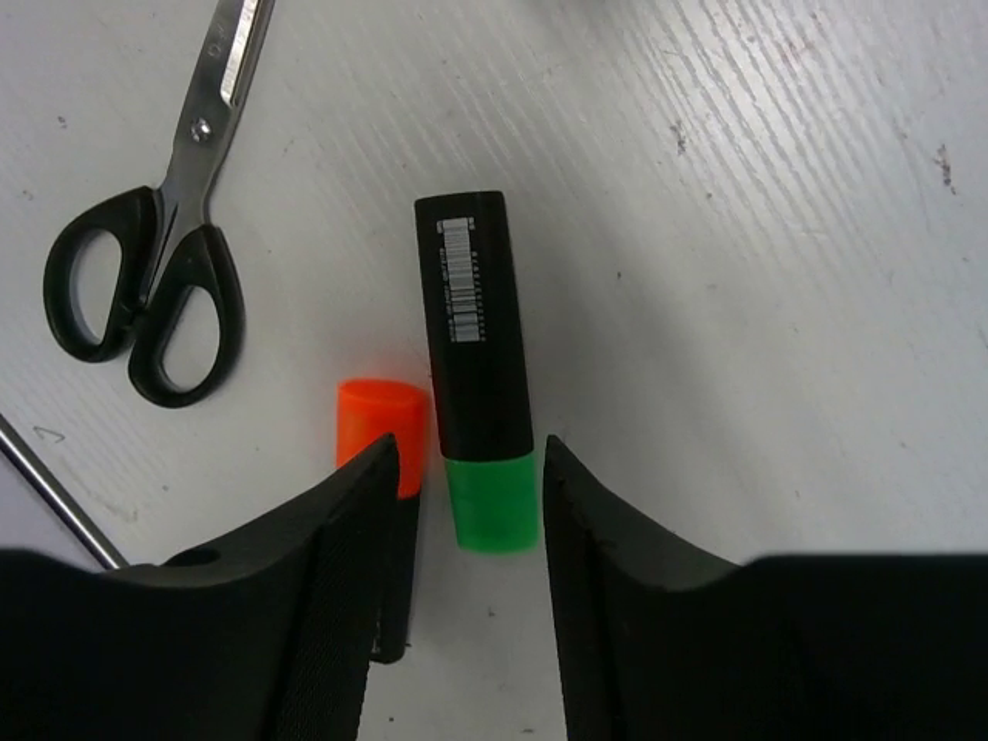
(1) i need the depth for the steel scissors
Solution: The steel scissors sits 18.0 centimetres from the camera.
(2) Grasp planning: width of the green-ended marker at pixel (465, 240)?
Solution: A grasp on the green-ended marker at pixel (465, 240) requires a jaw opening of about 2.6 centimetres.
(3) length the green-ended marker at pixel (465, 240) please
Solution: The physical length of the green-ended marker at pixel (465, 240) comes to roughly 10.0 centimetres.
